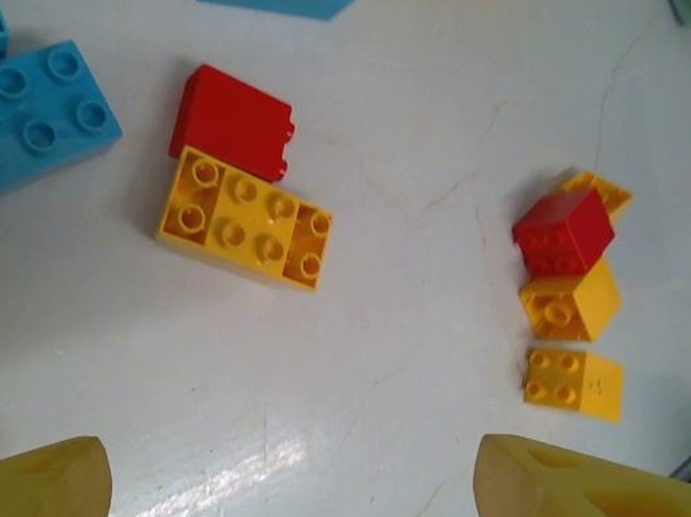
Question: If y increases upward from the bottom of the image, is the y of the yellow brick @ (245, 219) minus the y of the red brick @ (233, 122) negative or positive? Return JSON.
Answer: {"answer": "negative"}

Question: Ranked by vertical place in the image, with rank 1 nearest the top edge, which of the red brick @ (233, 122) or the yellow brick @ (245, 219) has the lower-numbered rank? Return JSON.
Answer: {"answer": "the red brick"}

